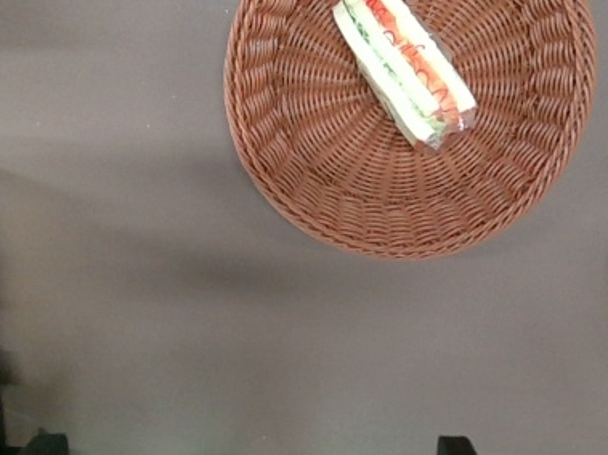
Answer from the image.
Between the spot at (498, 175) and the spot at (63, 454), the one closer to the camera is the spot at (63, 454).
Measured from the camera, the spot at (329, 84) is 54.1 cm away.
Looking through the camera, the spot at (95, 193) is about 60.0 cm away.
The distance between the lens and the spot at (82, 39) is 55.4 cm.
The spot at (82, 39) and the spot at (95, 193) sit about 14.2 cm from each other.
